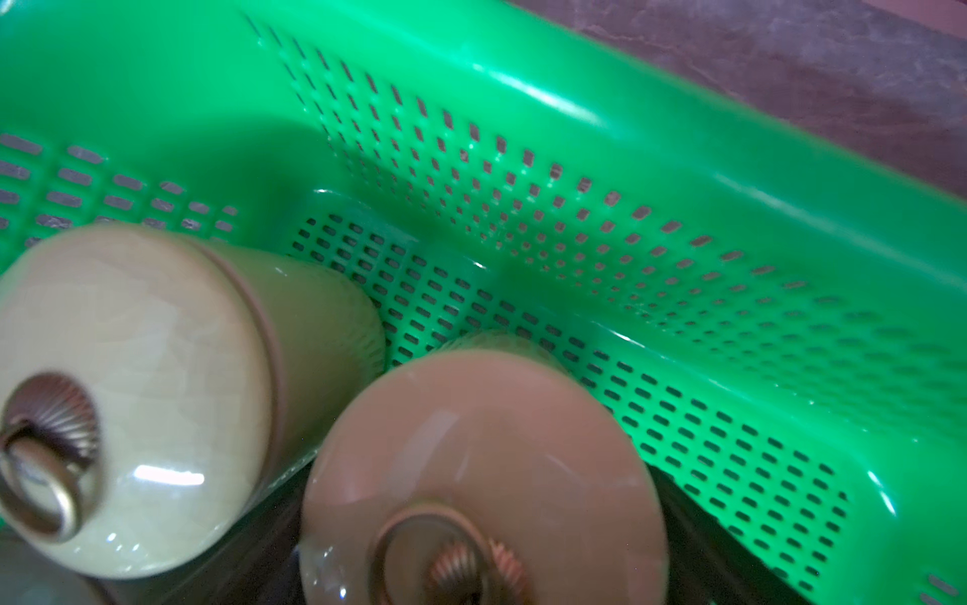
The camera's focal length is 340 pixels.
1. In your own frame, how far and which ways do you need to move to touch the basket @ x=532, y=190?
1.5 cm right, 7.0 cm up and 3.6 cm forward, gripper frame.
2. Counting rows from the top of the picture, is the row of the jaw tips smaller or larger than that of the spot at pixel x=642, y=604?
The row number is smaller for the jaw tips.
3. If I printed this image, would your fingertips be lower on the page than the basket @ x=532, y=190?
Yes.
